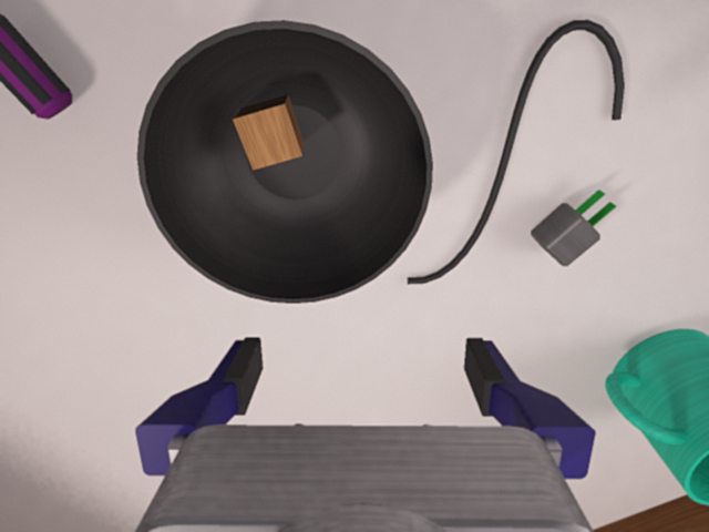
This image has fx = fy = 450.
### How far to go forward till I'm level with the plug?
The plug is 10.9 centimeters ahead.

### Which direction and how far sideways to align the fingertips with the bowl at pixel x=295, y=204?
My estimate is 4.2 centimeters to the left.

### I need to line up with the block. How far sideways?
4.7 centimeters to the left, approximately.

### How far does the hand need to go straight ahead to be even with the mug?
Something like 11.3 centimeters.

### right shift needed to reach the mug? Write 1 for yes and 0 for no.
1

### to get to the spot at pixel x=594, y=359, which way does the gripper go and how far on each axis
The fingertips need to go 18.7 centimeters to the right, 9.8 centimeters down and 16.4 centimeters forward.

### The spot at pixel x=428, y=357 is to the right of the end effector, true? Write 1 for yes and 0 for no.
1

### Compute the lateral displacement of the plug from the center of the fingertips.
Roughly 12.6 centimeters to the right.

